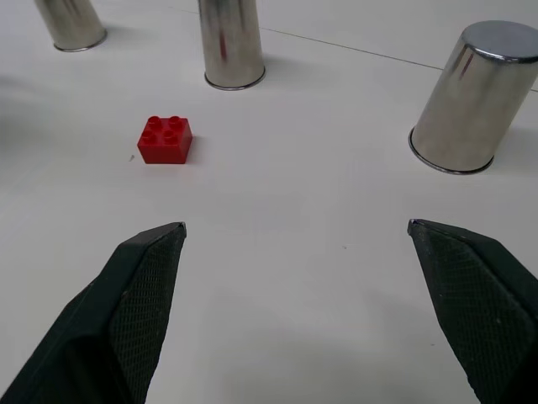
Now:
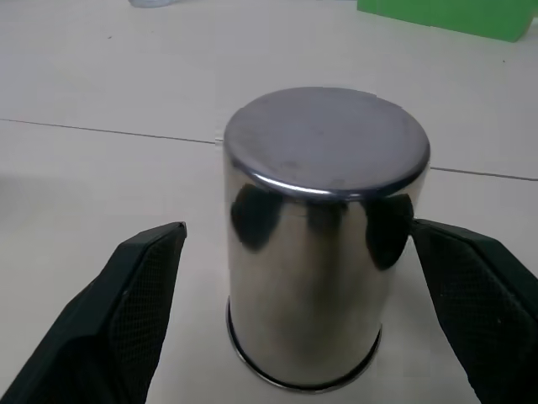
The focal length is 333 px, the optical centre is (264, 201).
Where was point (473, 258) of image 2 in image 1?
on the gripper
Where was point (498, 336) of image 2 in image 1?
on the gripper
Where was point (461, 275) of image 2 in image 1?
on the gripper
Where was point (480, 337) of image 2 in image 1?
on the gripper
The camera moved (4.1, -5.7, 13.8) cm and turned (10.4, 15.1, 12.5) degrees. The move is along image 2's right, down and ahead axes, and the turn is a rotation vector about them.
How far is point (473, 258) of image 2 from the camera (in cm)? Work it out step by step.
Match in image 1: it moves with the camera, so can't triangulate
Depth by eye ≈ 7.0 cm
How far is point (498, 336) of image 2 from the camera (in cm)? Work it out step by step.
Match in image 1: it moves with the camera, so can't triangulate
Depth by eye ≈ 6.5 cm
